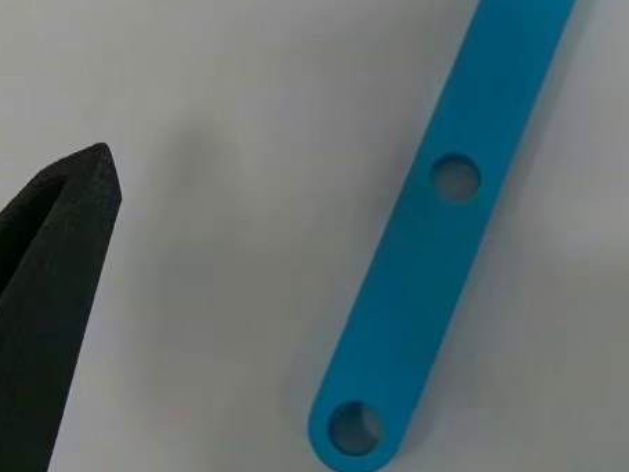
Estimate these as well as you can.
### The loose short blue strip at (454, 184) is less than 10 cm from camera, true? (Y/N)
N

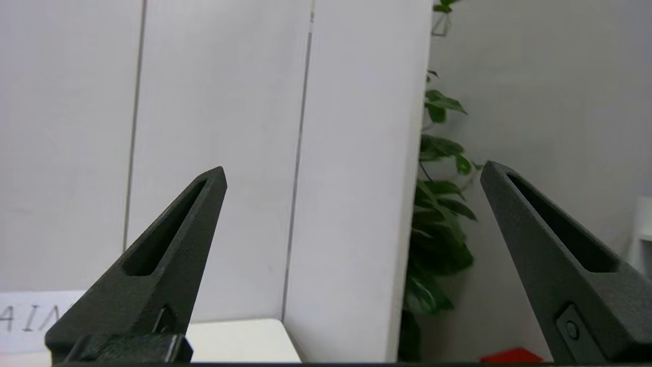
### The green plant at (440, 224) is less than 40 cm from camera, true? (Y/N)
N

